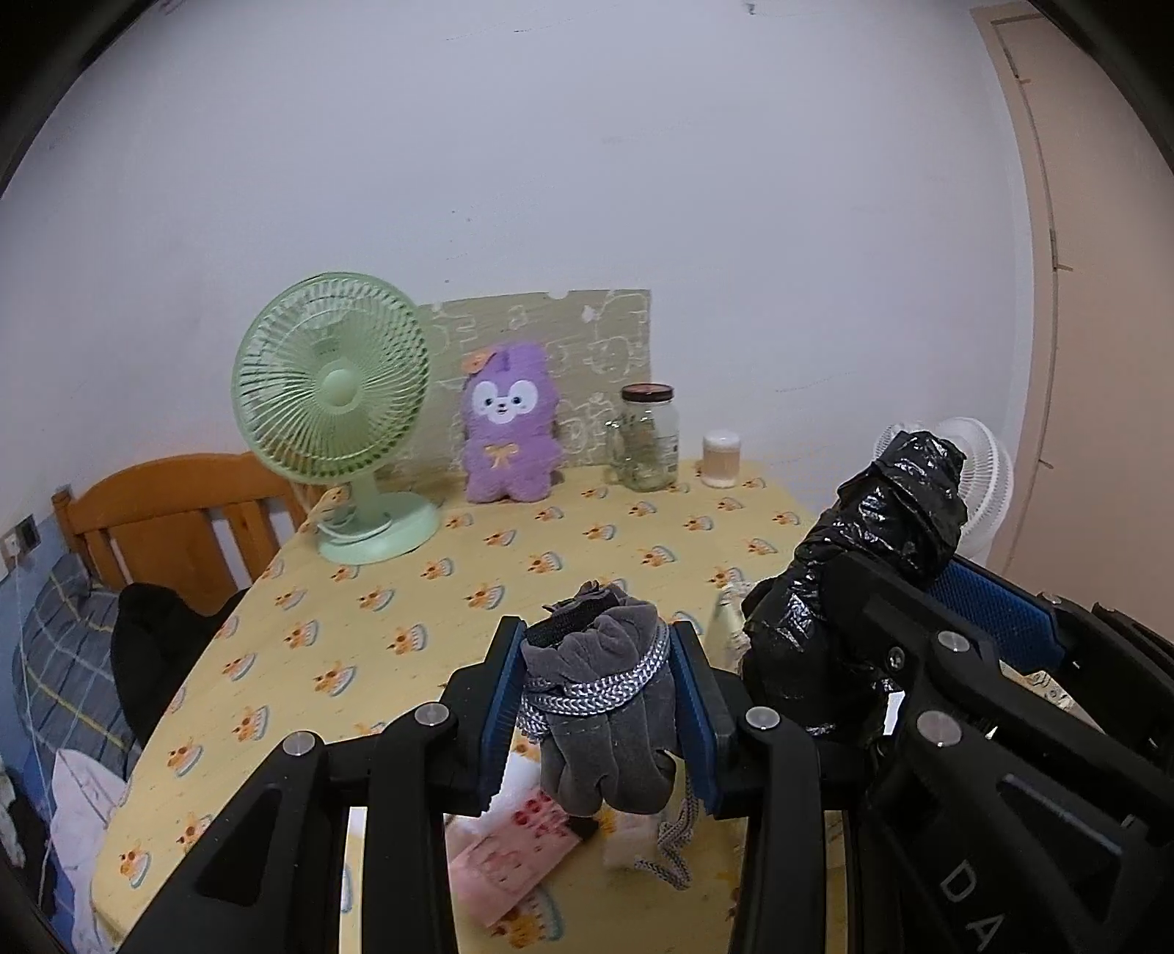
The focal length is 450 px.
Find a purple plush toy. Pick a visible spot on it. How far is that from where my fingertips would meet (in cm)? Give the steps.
Where the fingertips would meet: at (591, 631), depth ~ 13.1 cm
Purple plush toy: at (510, 433), depth ~ 59.2 cm
Forward = object depth - fingertip depth = 59.2 - 13.1 = 46.1 cm
Right of the fingertips ~ -10.9 cm
Down from the fingertips ~ -14.2 cm
Total distance = sqrt(forward**2 + right**2 + down**2) = sqrt(46.1**2 + (-10.9)**2 + (-14.2)**2) = 49.5 cm
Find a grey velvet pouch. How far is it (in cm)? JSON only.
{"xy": [602, 705], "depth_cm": 9.3}
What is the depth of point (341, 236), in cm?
52.1
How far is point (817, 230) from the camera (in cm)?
60.1
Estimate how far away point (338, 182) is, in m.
0.48
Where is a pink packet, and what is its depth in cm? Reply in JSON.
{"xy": [513, 850], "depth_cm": 18.8}
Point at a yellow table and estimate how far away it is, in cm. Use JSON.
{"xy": [513, 572], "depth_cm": 46.6}
